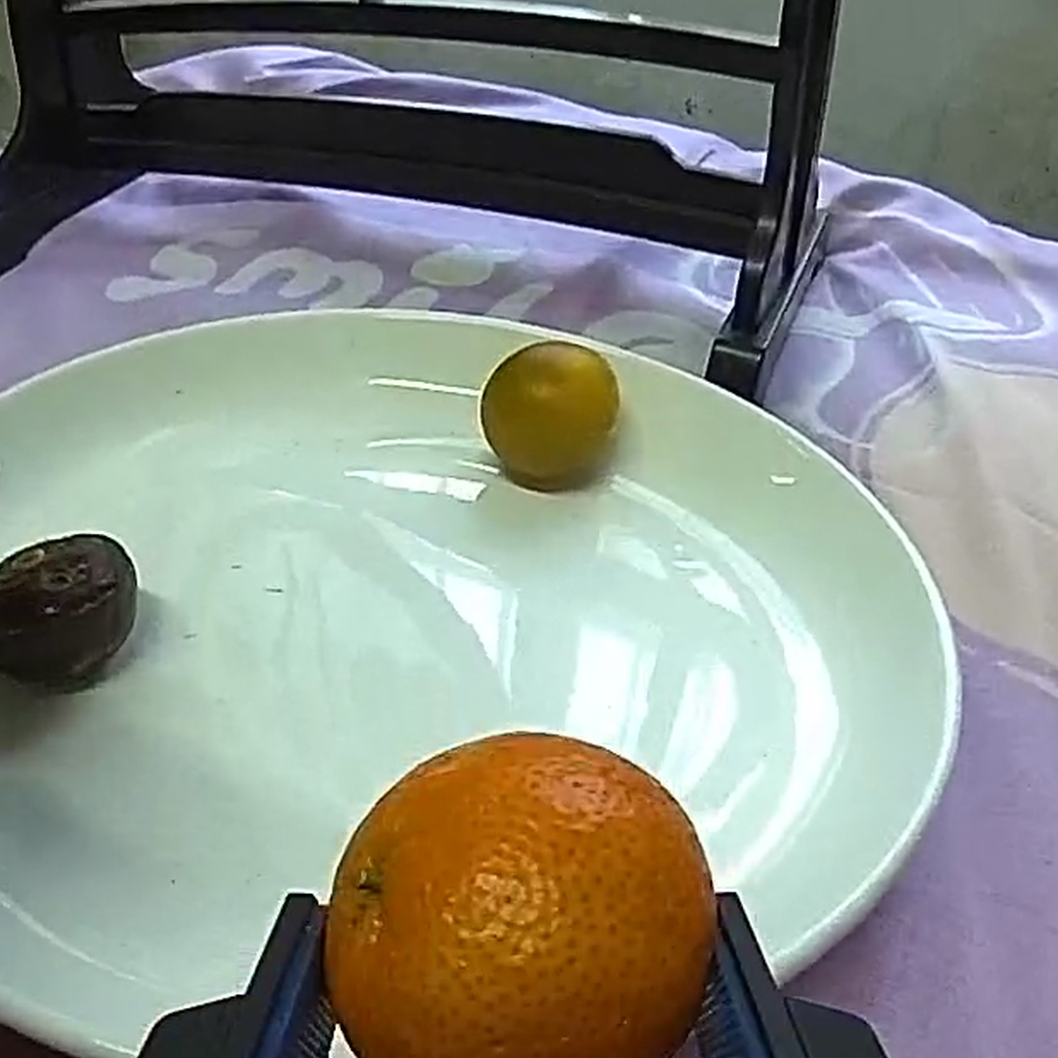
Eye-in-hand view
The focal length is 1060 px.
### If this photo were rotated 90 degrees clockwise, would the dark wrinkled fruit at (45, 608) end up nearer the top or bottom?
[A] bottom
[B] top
B

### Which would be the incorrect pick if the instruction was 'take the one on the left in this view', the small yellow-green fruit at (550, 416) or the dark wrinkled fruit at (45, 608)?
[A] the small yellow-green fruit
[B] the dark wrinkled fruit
A

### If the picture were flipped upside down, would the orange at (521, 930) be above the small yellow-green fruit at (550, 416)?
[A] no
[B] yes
B

